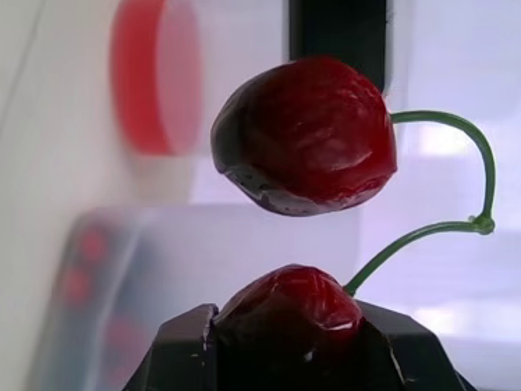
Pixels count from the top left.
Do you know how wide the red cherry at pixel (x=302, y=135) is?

3 centimeters

